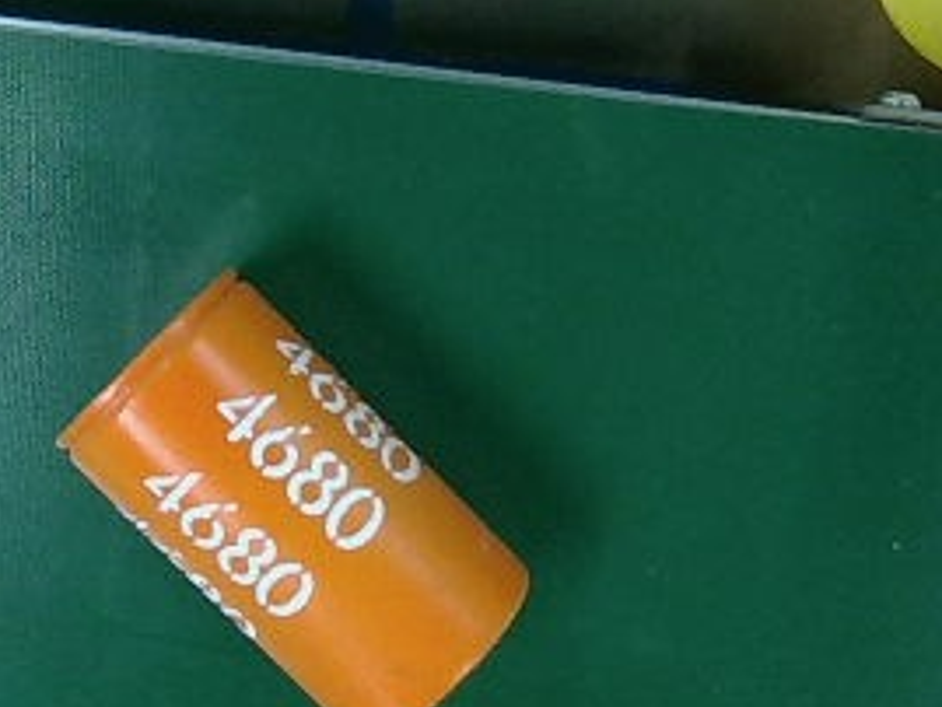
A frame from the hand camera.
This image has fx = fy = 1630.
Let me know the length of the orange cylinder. 8.2 cm
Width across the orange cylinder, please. 4.5 cm
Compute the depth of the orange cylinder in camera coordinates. 28.7 cm
